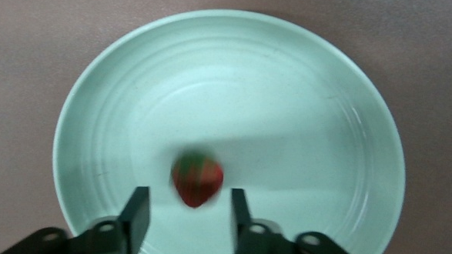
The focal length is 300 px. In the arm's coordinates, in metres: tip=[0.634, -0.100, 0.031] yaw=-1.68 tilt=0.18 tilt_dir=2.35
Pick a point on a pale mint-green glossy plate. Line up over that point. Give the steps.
Pale mint-green glossy plate: pixel (246, 85)
Spot straight below the gripper: (193, 200)
Error right in the picture ≈ 0.031 m
Error up in the picture ≈ 0.068 m
Picture right, in the arm's axes = (cos(yaw), sin(yaw)) = (cos(-1.68), sin(-1.68)) = (-0.109, -0.994)
Picture up, in the arm's axes = (-sin(yaw), cos(yaw)) = (0.994, -0.109)
Move = error right × picture right + error up × picture up = 0.031 × (-0.109, -0.994) + 0.068 × (0.994, -0.109) = (0.064, -0.038) m
Goal = tip + move = (0.634, -0.100) + (0.064, -0.038) = (0.698, -0.138) m
Distance to move = √(0.064² + (-0.038)²) = 0.074 m
Lined up to begin with (within 0.02 m)? 0.074 ≥ 0.02, so no
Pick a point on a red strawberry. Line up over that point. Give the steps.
Red strawberry: pixel (195, 172)
Spot straight below the gripper: (193, 200)
Error right in the picture ≈ 0.001 m
Error up in the picture ≈ 0.015 m
Picture right, in the arm's axes = (cos(yaw), sin(yaw)) = (cos(-1.68), sin(-1.68)) = (-0.109, -0.994)
Picture up, in the arm's axes = (-sin(yaw), cos(yaw)) = (0.994, -0.109)
Move = error right × picture right + error up × picture up = 0.001 × (-0.109, -0.994) + 0.015 × (0.994, -0.109) = (0.015, -0.003) m
Goal = tip + move = (0.634, -0.100) + (0.015, -0.003) = (0.649, -0.103) m
Distance to move = √(0.015² + (-0.003)²) = 0.015 m
Lined up to begin with (within 0.02 m)? 0.015 < 0.02, so yes
